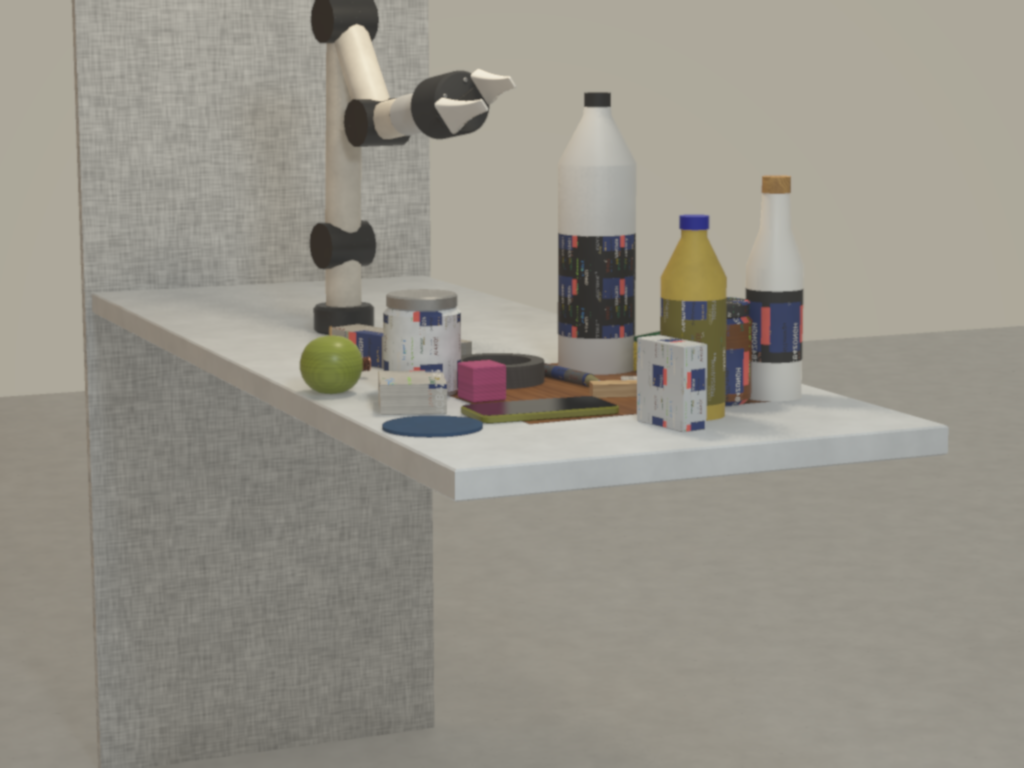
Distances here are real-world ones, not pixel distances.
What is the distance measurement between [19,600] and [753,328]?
241.8 centimetres

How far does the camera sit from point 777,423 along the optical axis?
2.167m

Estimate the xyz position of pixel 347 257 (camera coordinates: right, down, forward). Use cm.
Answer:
(-20.6, -15.9, 276.5)

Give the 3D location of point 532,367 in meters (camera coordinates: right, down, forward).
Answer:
(0.022, -0.018, 2.380)

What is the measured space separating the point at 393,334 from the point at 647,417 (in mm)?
306

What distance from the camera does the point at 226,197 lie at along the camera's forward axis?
3.273 metres

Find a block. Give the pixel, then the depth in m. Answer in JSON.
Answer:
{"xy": [613, 388], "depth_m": 2.316}

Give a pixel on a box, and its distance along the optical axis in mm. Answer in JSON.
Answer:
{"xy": [412, 392], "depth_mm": 2215}

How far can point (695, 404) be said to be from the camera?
2123 mm

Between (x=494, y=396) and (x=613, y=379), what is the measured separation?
19.1 centimetres

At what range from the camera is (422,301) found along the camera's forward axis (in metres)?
2.294

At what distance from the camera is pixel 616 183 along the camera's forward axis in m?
2.434

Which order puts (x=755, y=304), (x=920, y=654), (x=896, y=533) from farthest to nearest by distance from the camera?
(x=896, y=533), (x=920, y=654), (x=755, y=304)

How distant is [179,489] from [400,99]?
0.924m

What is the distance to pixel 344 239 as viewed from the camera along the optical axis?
108.55 inches

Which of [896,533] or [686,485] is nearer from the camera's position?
[896,533]

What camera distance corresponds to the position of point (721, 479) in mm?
5439

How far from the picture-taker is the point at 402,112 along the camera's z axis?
2.606 meters

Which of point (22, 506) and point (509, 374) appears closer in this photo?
point (509, 374)
